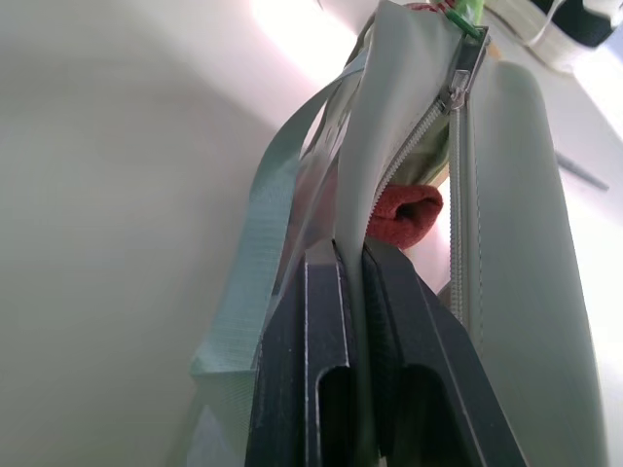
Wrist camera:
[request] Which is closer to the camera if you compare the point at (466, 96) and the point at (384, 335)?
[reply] the point at (384, 335)
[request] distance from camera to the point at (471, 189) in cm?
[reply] ~10.9 cm
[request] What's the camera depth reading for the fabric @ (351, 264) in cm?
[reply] ~8.0 cm
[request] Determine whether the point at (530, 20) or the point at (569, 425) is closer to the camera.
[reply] the point at (569, 425)
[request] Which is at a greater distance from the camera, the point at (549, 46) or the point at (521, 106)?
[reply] the point at (549, 46)
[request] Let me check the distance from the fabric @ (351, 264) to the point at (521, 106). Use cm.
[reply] ~10.0 cm
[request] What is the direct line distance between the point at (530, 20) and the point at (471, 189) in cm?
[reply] ~56.2 cm
